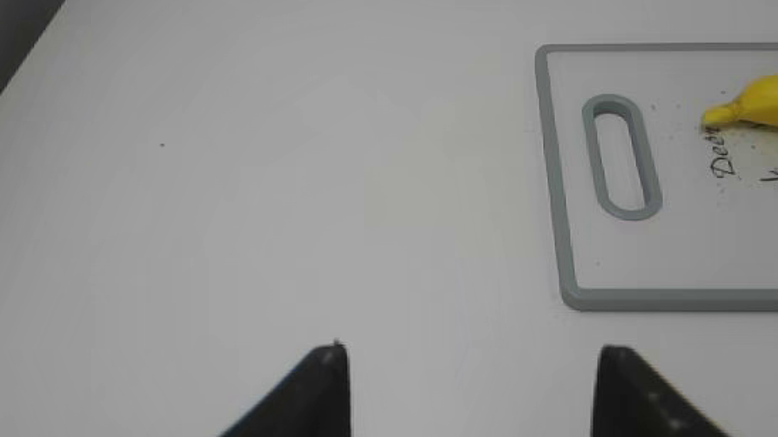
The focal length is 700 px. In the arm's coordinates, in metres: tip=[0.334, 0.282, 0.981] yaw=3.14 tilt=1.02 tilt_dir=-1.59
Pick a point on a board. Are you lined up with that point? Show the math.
Board: at (569, 235)
Where the gripper would land if it went straight down: below the image
Gap right in the image ≈ 0.068 m
Gap up in the image ≈ 0.197 m
Image right, in the arm's axes = (cos(yaw), sin(yaw)) = (cos(3.14), sin(3.14)) = (-1.000, 0.002)
Image up, in the arm's axes = (-sin(yaw), cos(yaw)) = (-0.002, -1.000)
Move = gap right * image right + gap up * image up = 0.068 * (-1.000, 0.002) + 0.197 * (-0.002, -1.000) = (-0.068, -0.197) m
New position = tip + move = (0.334, 0.282) + (-0.068, -0.197) = (0.266, 0.085) m
Distance to move = sqrt((-0.068)^2 + (-0.197)^2) = 0.208 m
Lined up (within 0.02 m)? 0.208 >= 0.02, so no
